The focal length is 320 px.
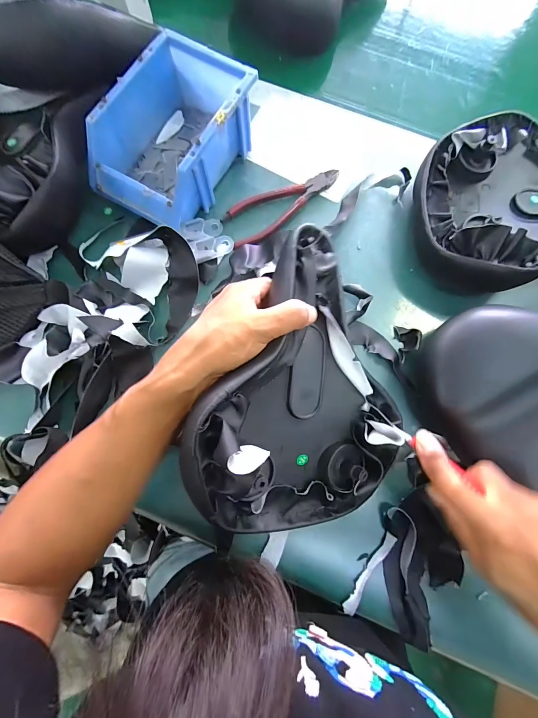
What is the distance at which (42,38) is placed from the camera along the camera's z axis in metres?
0.308

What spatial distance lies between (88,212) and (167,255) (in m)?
0.116

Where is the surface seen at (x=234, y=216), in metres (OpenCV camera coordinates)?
(-0.041, -0.168, 0.373)

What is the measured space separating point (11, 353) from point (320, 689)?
0.367 metres

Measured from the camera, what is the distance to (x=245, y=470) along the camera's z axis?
0.617ft

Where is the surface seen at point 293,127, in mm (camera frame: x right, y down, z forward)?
(32, -304, 416)

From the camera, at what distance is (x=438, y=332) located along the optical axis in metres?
0.306

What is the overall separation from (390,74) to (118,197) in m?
0.415

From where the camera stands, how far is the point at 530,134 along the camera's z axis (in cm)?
33.6

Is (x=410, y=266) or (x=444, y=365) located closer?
(x=444, y=365)

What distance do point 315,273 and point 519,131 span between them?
294mm

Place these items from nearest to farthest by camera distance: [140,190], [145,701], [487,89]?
[145,701], [140,190], [487,89]

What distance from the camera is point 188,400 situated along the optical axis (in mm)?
228

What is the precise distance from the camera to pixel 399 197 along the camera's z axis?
1.272ft

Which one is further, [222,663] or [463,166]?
[463,166]

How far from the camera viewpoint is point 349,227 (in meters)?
0.381

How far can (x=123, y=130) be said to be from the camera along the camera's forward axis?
351 mm

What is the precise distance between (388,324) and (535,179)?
21.9cm

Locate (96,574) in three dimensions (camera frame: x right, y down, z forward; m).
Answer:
(-0.369, 0.459, 0.674)

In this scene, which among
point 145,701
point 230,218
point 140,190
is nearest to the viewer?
point 145,701

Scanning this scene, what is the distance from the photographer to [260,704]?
14.1 cm

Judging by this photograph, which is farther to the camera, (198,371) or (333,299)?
(333,299)

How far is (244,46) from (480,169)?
1.321 feet
